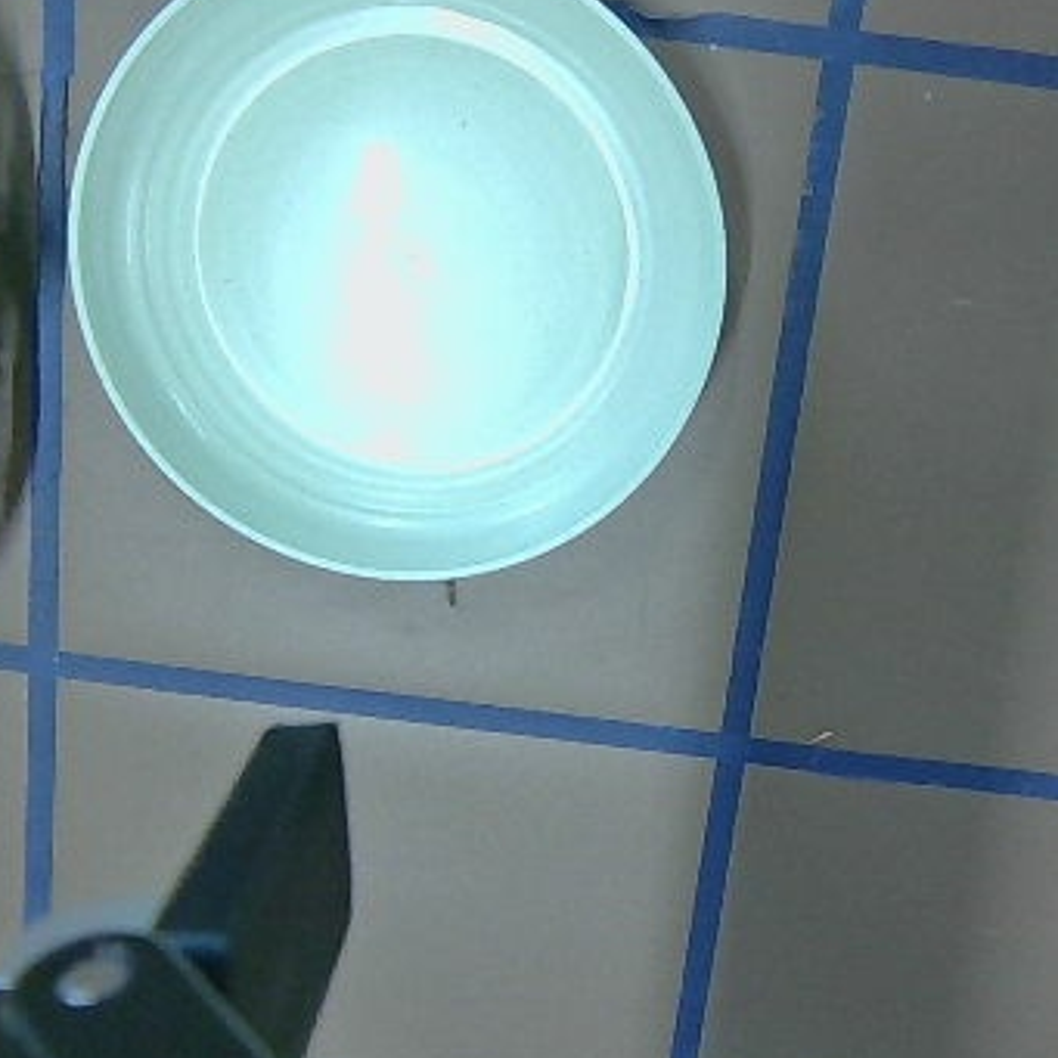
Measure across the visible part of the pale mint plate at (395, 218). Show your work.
True size ≈ 19.5 cm
Edges: (69, 251), (724, 251)
Size in the image = 724 - 69 = 655 px
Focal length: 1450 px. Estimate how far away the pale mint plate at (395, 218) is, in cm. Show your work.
Depth = focal length · true size / size in the image = 1450 · 19.5 / 655 = 43.2 cm
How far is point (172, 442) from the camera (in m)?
0.448
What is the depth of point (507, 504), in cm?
45.9
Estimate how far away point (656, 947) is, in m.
0.517
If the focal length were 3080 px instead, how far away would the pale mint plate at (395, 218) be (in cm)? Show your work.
Depth = focal length · true size / size in the image = 3080 · 19.5 / 655 = 91.7 cm
